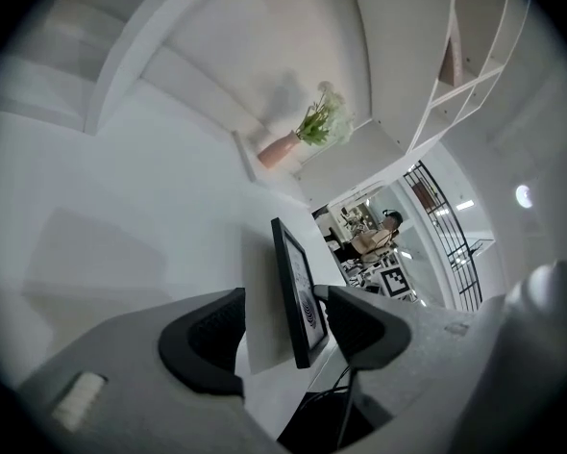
Can you tell me whether the point at [308, 88] or the point at [404, 198] is closer to the camera?
=> The point at [308, 88]
Under 6 in from the camera, the point at [331, 125]? Answer yes or no.
=> No
Which of the two, the point at [182, 207] or the point at [390, 269], is further from the camera?
=> The point at [390, 269]
Tell me: the point at [235, 180] or the point at [414, 267], which is nearer the camera?
=> The point at [235, 180]
Roughly how far is the point at [404, 198] from the point at [308, 88] in the actual scene, in inches? Round it.
=> 181 in
